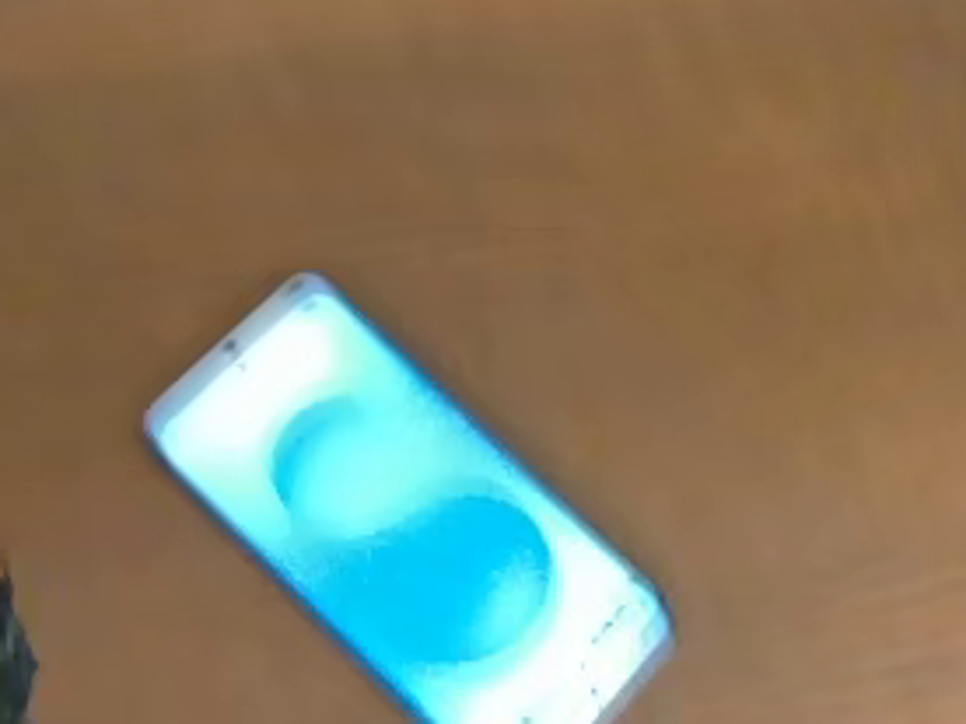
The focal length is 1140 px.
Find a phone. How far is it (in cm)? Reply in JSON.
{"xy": [425, 547], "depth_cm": 35.4}
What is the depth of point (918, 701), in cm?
35.7
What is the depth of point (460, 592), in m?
0.351
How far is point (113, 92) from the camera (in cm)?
40.4
